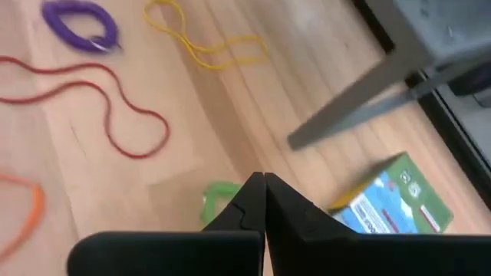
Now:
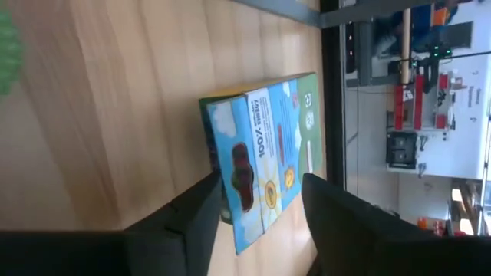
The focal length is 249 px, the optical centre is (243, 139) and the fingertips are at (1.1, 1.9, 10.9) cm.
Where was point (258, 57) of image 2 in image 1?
[360, 153]
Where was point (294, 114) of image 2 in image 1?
[394, 195]
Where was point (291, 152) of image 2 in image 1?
[404, 222]
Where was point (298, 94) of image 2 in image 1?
[392, 179]
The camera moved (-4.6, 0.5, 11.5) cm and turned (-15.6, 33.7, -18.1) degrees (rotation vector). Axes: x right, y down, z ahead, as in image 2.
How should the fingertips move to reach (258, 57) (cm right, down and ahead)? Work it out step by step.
Match in image 1: (360, 153)
Lens distortion: small
Corrected for the turn = (360, 153) rotated by (15.6, -33.7, 18.1) degrees = (209, 96)
Parallax in x = 209 - 258 = -49 px
Pixels from centre = 209 - 243 = -34 px
Depth = (focal length × move right - pixels from centre × move ahead) / parallax = (249 × (-4.6) - (-34) × 11.5) / (-49) = (-1145.4 - (-391)) / (-49) = -754.4 / (-49) = 15.4 cm
Right of the camera = (x - centre x) × depth / focal length = (258 - 243) × 15.4 / 249 = 0.9 cm
Down from the camera = (y - centre y) × depth / focal length = (57 - 139) × 15.4 / 249 = -5.1 cm
Offset = (right, down, depth) - fingertips = (0.9, -5.1, 15.4) - (1.1, 1.9, 10.9) = (-0.2, -7.0, 4.5) cm
Is that point where the fingertips would close? no
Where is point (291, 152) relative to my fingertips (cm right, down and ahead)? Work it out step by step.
Match in image 1: (404, 222)
Lens distortion: small
Corrected for the turn = (404, 222) rotated by (15.6, -33.7, 18.1) degrees = (221, 160)
Parallax in x = 221 - 291 = -70 px
Pixels from centre = 221 - 243 = -22 px
Depth = (focal length × move right - pixels from centre × move ahead) / parallax = (249 × (-4.6) - (-22) × 11.5) / (-70) = (-1145.4 - (-253)) / (-70) = -892.4 / (-70) = 12.7 cm
Right of the camera = (x - centre x) × depth / focal length = (291 - 243) × 12.7 / 249 = 2.4 cm
Down from the camera = (y - centre y) × depth / focal length = (152 - 139) × 12.7 / 249 = 0.7 cm
Offset = (right, down, depth) - fingertips = (2.4, 0.7, 12.7) - (1.1, 1.9, 10.9) = (1.3, -1.2, 1.8) cm
Is that point where the fingertips would close? no
